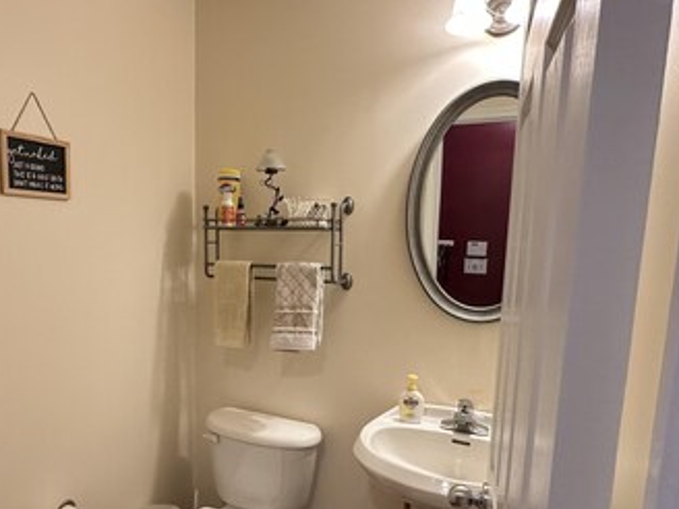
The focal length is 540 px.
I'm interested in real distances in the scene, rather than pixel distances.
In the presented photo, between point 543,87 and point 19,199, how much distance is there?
139cm

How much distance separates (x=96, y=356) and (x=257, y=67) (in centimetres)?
122

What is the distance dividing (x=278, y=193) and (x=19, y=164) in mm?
884

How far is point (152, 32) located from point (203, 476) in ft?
5.77

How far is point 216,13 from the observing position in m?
2.19

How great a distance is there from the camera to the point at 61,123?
63.9 inches

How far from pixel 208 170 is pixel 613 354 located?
201 centimetres

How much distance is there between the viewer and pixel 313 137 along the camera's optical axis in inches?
79.7

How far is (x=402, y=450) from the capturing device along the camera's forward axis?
1728 mm

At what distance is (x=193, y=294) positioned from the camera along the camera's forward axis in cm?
221

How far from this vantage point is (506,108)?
1.83 meters

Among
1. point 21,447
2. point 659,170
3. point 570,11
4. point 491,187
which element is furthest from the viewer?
point 491,187

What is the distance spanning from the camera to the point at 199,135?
7.27 ft

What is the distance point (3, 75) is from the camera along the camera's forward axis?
4.76ft

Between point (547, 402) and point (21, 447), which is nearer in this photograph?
point (547, 402)

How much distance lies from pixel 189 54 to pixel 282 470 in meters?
1.64

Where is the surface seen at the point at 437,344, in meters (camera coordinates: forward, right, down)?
(1.84, 0.32, 0.32)

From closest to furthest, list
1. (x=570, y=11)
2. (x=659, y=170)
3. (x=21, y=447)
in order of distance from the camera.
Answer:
1. (x=659, y=170)
2. (x=570, y=11)
3. (x=21, y=447)

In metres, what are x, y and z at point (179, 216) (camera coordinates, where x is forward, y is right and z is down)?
(2.13, -0.65, -0.14)

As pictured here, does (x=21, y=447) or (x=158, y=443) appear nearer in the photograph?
(x=21, y=447)

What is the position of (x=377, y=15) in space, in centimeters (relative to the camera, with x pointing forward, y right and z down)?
(195, 11, -78)

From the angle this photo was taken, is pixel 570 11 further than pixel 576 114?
Yes

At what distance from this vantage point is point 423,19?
1.90 metres
